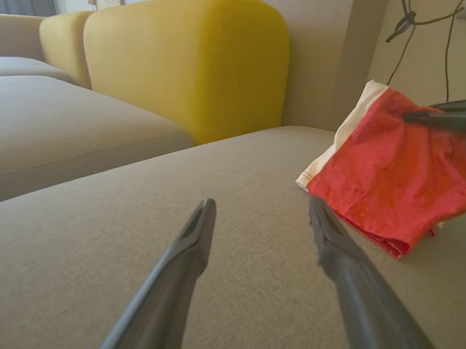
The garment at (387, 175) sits 26.3 centimeters from the camera.
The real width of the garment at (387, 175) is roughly 13.5 centimeters.
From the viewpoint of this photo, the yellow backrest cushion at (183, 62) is 64.5 centimeters away.
